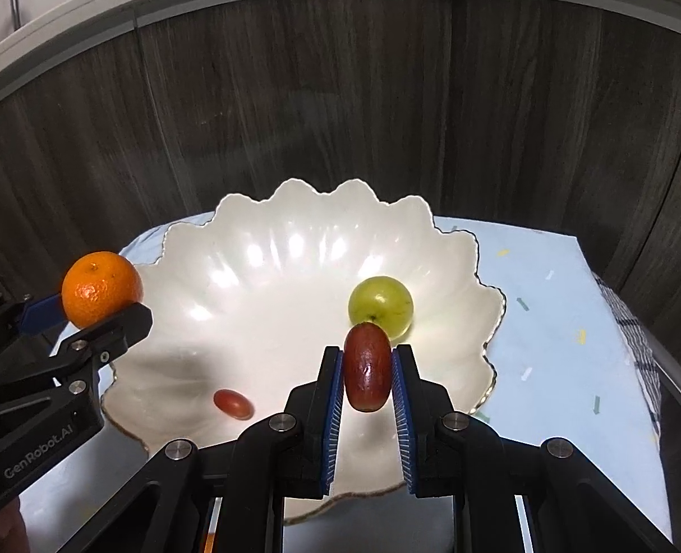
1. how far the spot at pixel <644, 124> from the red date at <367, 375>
34.4 cm
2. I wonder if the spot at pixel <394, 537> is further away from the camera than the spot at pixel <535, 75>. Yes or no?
No
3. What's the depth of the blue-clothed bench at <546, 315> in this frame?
26.2 cm
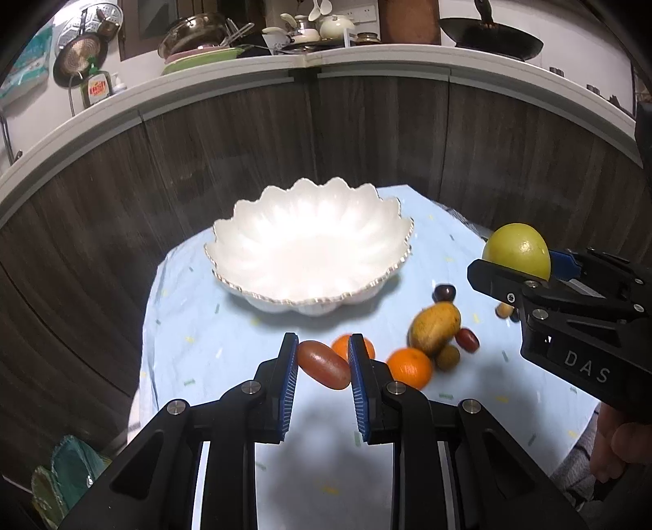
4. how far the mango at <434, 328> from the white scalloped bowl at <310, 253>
21.8 cm
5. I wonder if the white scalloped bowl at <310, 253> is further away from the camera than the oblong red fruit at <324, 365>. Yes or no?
Yes
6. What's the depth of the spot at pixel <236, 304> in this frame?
32.2 cm
